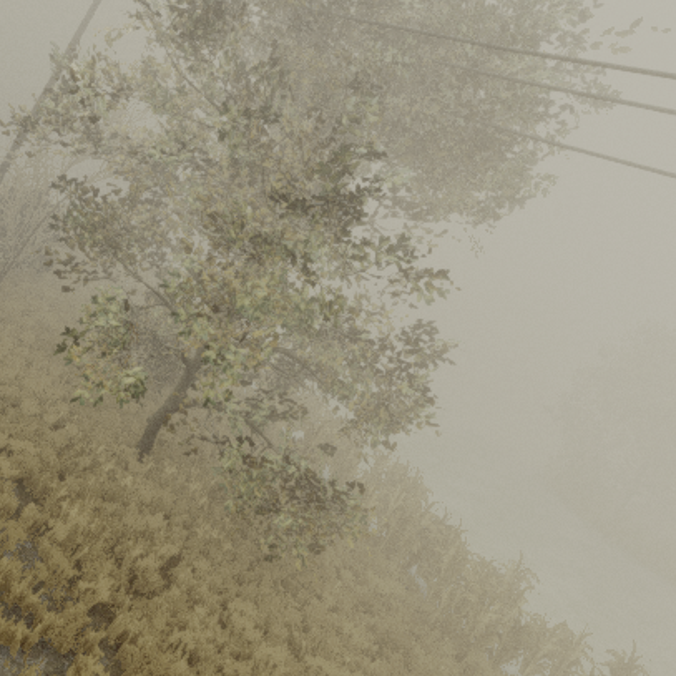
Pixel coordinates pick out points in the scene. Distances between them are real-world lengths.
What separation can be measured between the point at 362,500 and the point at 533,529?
16.1 metres

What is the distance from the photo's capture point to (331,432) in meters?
18.9

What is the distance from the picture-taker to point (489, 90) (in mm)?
9446

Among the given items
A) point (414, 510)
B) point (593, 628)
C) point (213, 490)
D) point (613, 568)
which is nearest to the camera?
point (213, 490)

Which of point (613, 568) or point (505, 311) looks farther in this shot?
point (505, 311)

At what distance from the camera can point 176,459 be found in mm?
13119

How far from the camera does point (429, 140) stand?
420 inches

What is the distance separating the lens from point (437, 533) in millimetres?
16566

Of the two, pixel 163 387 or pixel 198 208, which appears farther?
pixel 163 387

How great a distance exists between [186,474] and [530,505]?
24.8m

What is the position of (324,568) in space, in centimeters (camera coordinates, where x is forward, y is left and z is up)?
(1350, 40, -547)

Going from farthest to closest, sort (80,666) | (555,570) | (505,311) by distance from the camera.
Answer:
(505,311) > (555,570) > (80,666)

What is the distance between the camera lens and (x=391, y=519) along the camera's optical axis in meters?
16.0

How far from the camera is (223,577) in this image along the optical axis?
11.2 metres

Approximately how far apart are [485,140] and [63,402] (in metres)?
11.8

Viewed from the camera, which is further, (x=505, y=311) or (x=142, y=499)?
(x=505, y=311)

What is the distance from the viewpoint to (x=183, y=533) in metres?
11.6

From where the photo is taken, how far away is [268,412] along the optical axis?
41.1 feet

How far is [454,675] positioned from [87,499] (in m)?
8.75

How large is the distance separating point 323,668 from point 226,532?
3554mm
